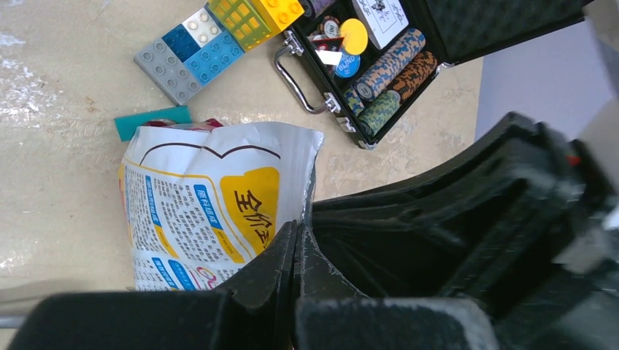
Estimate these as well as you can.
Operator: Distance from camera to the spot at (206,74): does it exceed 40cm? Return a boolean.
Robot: False
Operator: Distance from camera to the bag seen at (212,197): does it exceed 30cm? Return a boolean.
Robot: False
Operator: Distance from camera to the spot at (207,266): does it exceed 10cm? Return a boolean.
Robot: True
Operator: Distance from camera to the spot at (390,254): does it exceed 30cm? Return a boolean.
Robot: False
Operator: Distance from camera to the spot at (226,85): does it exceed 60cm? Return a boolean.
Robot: False
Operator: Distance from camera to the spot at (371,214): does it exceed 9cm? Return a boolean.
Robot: True
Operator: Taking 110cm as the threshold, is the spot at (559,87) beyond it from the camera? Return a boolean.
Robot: False
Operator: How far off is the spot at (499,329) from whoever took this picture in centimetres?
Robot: 10.1cm.
